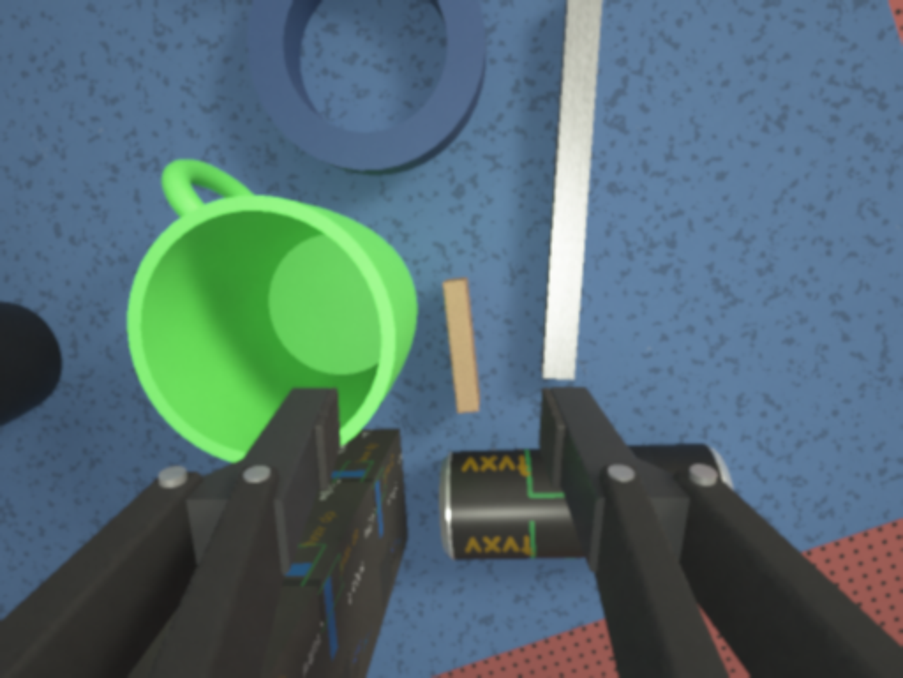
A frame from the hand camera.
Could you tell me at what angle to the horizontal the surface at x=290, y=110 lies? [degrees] 0°
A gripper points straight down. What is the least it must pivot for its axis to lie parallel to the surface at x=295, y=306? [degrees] 90°
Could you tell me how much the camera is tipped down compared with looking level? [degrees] 80°
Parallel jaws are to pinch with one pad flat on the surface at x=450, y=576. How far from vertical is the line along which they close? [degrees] 0°
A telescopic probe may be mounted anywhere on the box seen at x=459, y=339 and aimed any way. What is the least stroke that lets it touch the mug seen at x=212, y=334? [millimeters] 14 millimetres
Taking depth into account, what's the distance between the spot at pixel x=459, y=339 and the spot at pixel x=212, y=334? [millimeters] 112 millimetres
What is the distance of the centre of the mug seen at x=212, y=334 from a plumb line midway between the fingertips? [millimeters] 70 millimetres
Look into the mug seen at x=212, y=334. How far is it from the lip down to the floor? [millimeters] 103 millimetres
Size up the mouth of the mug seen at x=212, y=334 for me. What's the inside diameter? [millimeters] 87 millimetres
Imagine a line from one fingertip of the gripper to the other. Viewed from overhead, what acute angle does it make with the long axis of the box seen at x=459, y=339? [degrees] 83°
